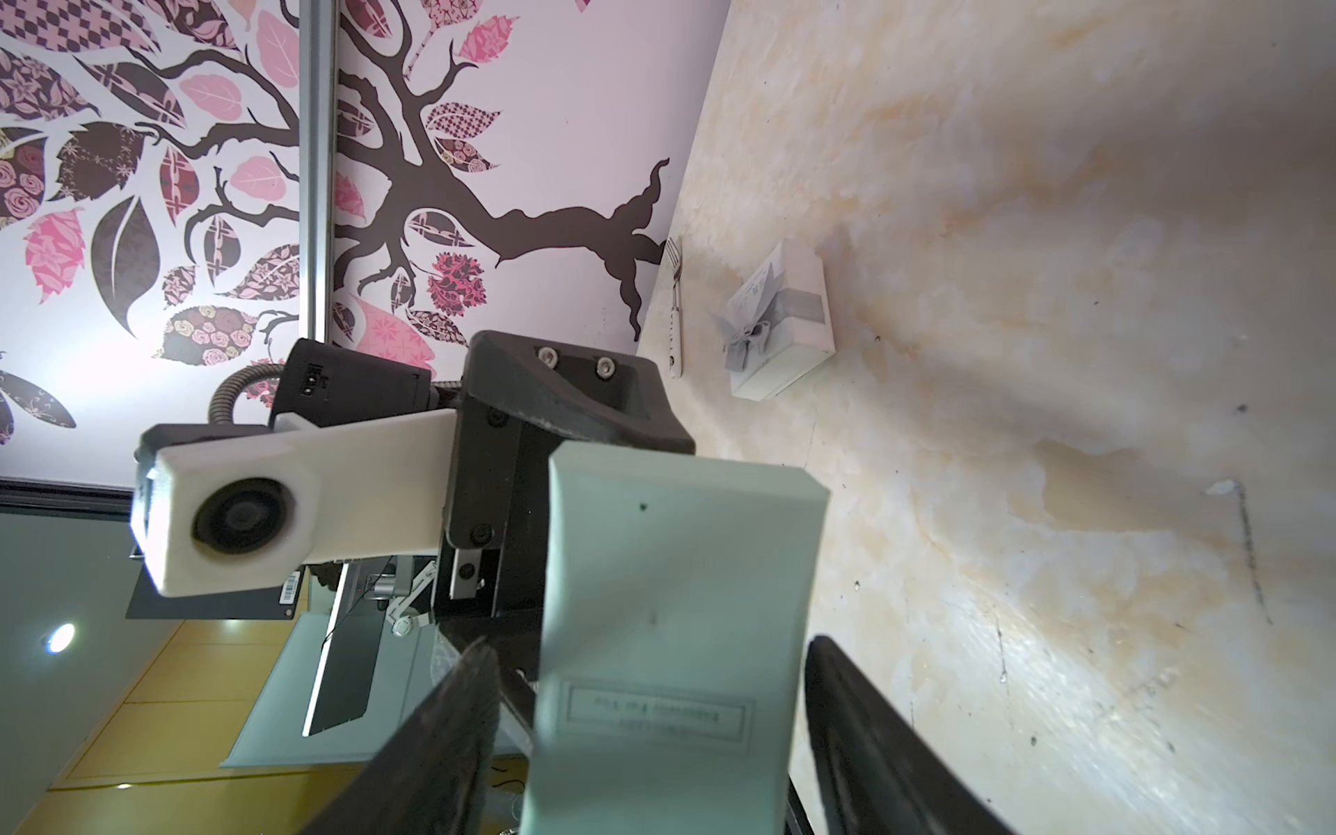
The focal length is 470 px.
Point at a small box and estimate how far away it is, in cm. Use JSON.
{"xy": [776, 314], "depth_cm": 28.9}
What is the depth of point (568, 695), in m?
0.084
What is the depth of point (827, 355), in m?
0.286
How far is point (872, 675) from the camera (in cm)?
23.2
